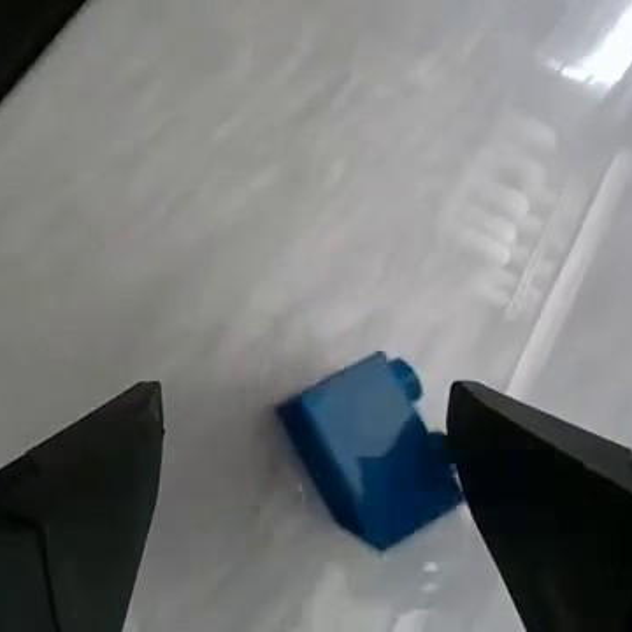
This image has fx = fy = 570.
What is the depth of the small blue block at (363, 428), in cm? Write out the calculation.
Physical size ~ 3.1 cm
Opposite edges: (336, 373), (415, 531)
Apparent size = sqrt((415 - 336)**2 + (531 - 373)**2) = 177 px
Distance from the camera = focal length * physical size / apparent size = 570 * 3.1 / 177 = 10.0 cm
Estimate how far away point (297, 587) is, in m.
0.127
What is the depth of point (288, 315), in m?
0.139
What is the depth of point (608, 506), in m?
0.065
